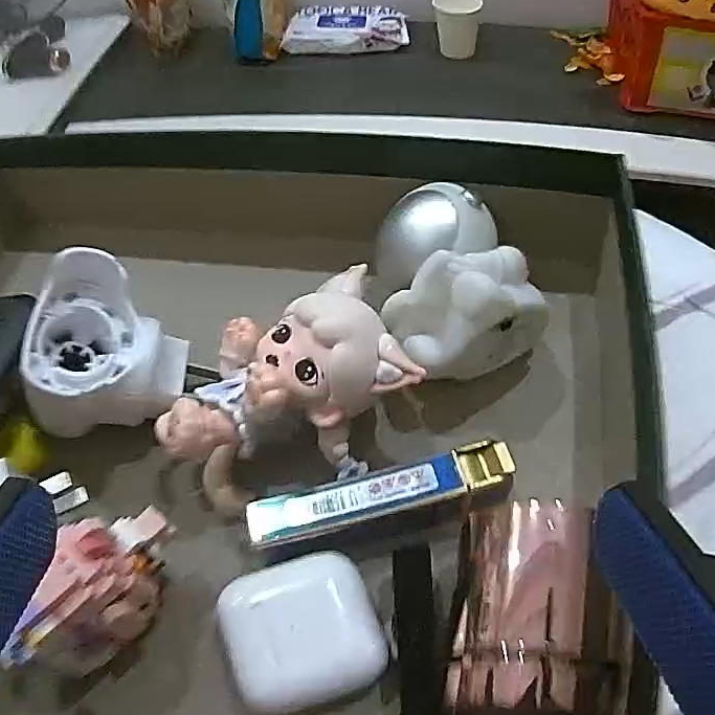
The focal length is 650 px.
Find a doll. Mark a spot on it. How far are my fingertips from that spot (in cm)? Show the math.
Where the fingertips would meet: pixel (326, 482), depth ≈ 12.9 cm
Doll: pixel (330, 359), depth ≈ 18.6 cm
Forward = object depth − fingertip depth = 18.6 − 12.9 = 5.7 cm
Right of the fingertips ≈ 0.2 cm
Down from the fingertips ≈ -2.1 cm
Distance = √(forward² + right² + down²) = √(5.7² + 0.2² + (-2.1)²) = 6.1 cm
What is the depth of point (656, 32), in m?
0.70
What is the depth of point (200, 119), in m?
0.89
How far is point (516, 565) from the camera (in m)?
0.14
